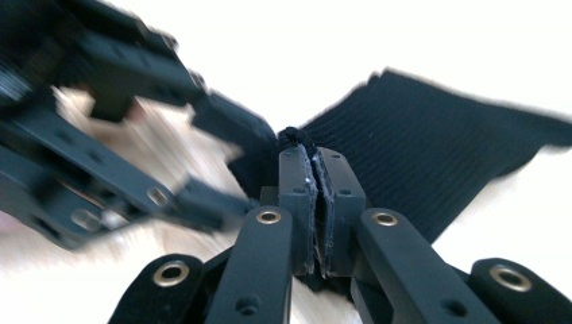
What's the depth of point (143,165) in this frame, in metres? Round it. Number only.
0.17

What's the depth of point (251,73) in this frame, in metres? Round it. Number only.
0.21

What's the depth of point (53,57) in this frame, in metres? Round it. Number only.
0.10

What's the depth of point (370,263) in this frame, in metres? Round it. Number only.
0.06

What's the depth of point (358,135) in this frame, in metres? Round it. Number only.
0.17

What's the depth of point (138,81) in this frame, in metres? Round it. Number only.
0.13

